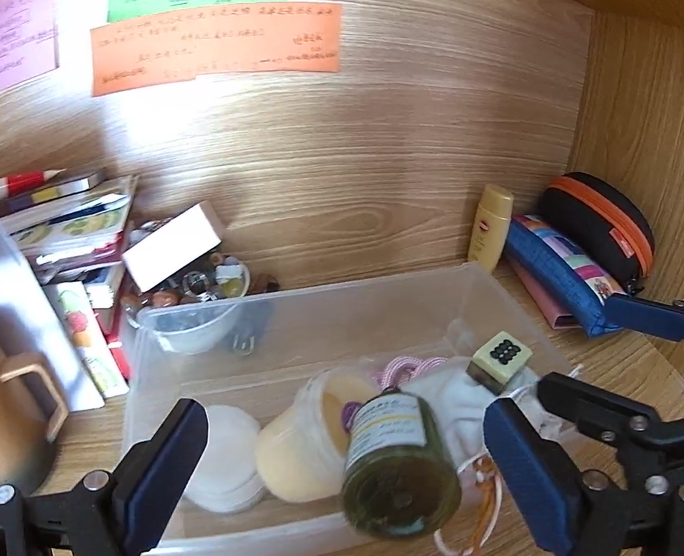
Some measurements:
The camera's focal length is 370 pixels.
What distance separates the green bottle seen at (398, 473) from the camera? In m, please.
Close to 0.105 meters.
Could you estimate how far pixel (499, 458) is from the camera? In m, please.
I'd say 0.093 meters.
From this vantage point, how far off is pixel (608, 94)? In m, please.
I'd say 0.319 meters.
